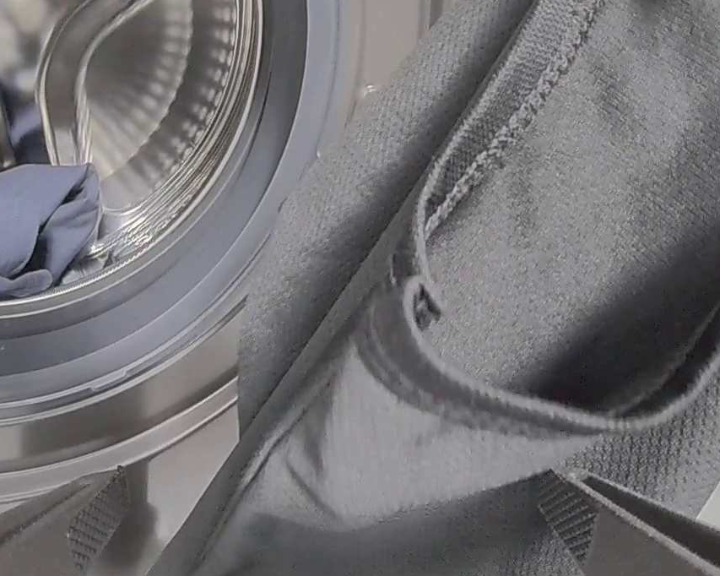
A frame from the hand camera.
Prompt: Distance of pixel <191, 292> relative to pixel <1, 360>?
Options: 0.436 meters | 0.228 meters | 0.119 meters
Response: 0.119 meters

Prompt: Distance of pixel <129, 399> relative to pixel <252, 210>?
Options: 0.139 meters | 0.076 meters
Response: 0.139 meters

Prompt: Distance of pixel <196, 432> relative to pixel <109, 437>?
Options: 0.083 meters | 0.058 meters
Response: 0.058 meters

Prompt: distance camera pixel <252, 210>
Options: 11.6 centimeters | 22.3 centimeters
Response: 22.3 centimeters

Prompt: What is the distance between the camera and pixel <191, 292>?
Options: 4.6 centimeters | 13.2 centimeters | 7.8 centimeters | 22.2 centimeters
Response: 22.2 centimeters

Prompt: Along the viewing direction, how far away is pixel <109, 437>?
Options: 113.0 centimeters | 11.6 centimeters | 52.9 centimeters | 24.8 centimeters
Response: 24.8 centimeters

